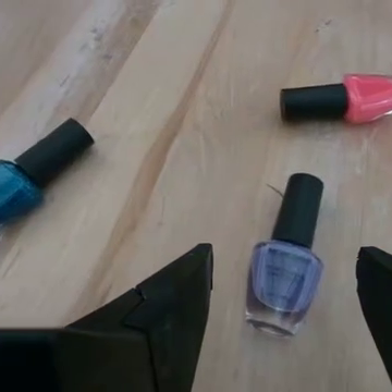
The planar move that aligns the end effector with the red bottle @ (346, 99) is 3.7 cm right and 4.1 cm up.
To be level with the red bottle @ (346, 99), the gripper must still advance 7.9 cm.
